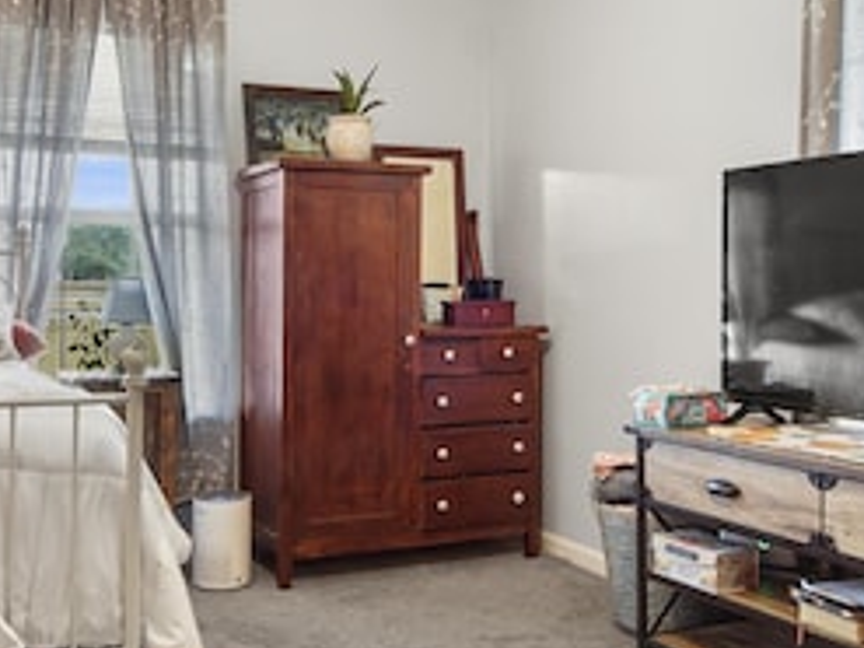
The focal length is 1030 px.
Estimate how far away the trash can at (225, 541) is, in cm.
377.9
